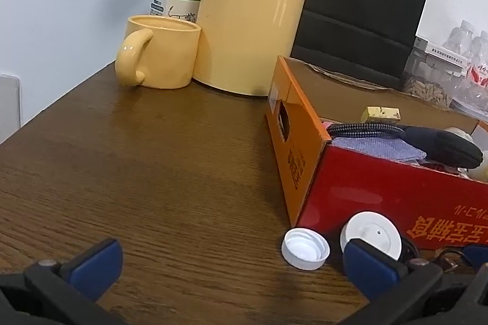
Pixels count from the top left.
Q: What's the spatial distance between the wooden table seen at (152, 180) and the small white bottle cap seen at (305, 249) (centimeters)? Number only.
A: 12.0
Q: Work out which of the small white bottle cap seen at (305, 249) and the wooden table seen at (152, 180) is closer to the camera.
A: small white bottle cap
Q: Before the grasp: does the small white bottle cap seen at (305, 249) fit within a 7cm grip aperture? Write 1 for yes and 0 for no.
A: 1
